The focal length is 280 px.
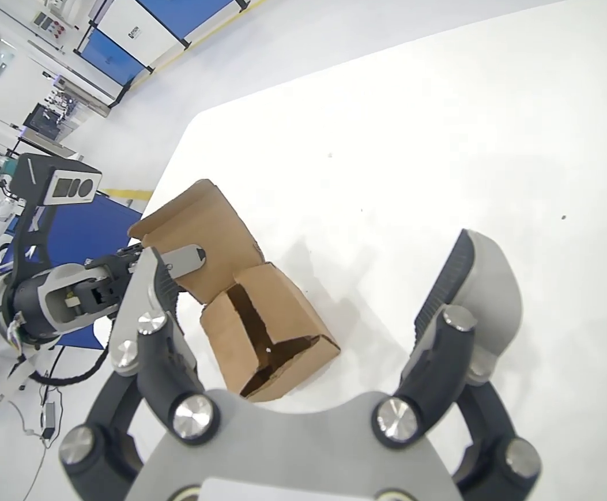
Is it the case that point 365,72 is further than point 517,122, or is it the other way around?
point 365,72

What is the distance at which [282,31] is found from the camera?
2275 mm

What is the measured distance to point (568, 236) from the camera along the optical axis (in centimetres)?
20.6

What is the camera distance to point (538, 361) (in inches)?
7.63

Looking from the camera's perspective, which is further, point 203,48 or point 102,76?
point 102,76

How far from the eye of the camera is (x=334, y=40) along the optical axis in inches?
69.67

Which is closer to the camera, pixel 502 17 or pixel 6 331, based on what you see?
pixel 6 331

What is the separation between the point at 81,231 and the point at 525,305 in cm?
140.6

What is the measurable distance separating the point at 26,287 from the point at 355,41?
2058 millimetres

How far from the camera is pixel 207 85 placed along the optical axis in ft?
9.122

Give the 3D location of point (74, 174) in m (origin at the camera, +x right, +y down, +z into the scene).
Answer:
(-0.202, -0.067, 0.226)

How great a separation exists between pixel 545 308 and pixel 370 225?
0.158 m

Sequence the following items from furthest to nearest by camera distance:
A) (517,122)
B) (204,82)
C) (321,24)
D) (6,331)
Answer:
(204,82)
(321,24)
(517,122)
(6,331)

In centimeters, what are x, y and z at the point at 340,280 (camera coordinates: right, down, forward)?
(4.4, 3.1, 30.0)

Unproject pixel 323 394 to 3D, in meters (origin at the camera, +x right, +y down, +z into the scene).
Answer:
(0.022, 0.136, 0.269)

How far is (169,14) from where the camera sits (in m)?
3.355

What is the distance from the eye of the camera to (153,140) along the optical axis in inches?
121.73

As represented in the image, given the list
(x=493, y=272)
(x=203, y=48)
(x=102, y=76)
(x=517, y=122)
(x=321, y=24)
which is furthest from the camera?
(x=102, y=76)

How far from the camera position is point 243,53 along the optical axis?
2.584 meters

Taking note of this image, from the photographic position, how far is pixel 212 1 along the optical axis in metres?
3.140

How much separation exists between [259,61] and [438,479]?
2860mm

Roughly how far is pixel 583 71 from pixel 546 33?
2.77 inches

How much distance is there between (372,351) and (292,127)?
14.06 inches
